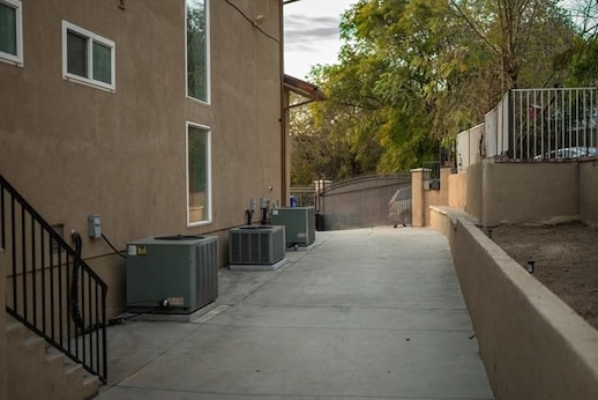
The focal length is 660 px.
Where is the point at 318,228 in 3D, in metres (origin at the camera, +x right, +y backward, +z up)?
(0.69, -23.88, -1.03)

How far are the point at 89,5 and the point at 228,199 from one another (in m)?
5.43

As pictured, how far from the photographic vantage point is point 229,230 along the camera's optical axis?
11.8 meters

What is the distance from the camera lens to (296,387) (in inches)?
201

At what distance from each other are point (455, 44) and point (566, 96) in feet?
36.9

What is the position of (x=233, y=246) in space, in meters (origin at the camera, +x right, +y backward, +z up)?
(-1.15, -11.54, -0.82)

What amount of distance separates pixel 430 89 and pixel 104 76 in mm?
18260

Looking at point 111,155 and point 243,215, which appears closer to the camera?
point 111,155

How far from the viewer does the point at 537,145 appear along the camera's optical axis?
32.7ft

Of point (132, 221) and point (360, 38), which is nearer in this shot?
point (132, 221)

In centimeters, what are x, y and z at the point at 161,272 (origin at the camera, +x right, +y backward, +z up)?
(-159, -756, -83)

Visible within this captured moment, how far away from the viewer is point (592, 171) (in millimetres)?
8374

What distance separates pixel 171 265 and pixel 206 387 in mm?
2590

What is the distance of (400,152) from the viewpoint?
29.6 meters

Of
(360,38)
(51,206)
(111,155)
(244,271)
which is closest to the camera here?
(51,206)

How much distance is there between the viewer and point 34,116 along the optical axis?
621cm

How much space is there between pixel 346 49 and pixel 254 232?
22452 mm

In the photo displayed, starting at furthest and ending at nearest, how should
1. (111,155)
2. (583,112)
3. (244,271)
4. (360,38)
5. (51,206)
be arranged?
(360,38)
(244,271)
(583,112)
(111,155)
(51,206)

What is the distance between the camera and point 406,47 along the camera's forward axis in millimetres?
26730

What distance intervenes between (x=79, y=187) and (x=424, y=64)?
19419 millimetres

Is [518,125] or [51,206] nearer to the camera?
[51,206]

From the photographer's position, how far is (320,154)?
136ft

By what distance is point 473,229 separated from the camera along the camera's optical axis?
8.13m
